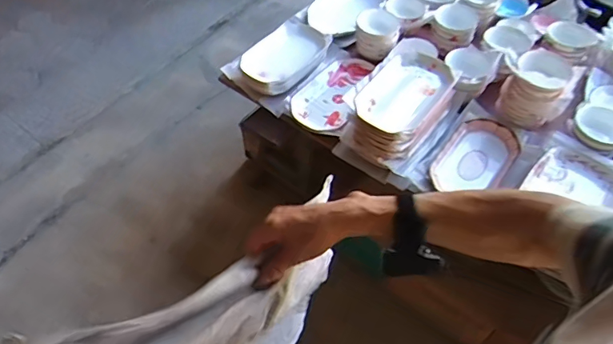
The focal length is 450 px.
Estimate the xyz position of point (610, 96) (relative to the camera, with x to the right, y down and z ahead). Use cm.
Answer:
(88.4, -22.0, 131.5)

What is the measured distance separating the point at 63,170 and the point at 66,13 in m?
1.060

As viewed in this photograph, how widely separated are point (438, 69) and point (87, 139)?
1351 millimetres

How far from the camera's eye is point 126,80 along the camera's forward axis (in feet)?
6.712

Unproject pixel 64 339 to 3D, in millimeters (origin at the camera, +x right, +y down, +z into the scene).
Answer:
(-190, 131, 354)

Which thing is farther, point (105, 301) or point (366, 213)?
point (105, 301)

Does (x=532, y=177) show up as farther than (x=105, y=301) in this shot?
No

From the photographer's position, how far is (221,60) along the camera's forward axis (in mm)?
2216

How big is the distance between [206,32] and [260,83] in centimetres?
112.8

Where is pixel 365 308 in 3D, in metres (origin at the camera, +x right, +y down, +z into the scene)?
(0.210, 0.487, 1.614)

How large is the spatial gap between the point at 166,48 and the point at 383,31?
121.7 centimetres

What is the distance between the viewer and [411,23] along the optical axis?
145.2 centimetres

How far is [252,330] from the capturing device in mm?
506

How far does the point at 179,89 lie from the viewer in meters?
2.057

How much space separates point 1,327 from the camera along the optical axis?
144.7 centimetres

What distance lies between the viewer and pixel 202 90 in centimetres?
206.4

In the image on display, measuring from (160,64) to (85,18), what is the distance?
0.555m

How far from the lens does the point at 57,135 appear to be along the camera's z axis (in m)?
1.890

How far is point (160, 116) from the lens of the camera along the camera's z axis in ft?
6.377

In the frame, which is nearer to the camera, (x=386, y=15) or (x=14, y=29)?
(x=386, y=15)

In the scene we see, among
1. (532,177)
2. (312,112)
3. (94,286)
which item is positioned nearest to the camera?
(532,177)

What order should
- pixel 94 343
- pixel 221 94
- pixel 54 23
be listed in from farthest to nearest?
pixel 54 23 → pixel 221 94 → pixel 94 343

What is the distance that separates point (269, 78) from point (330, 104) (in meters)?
0.195
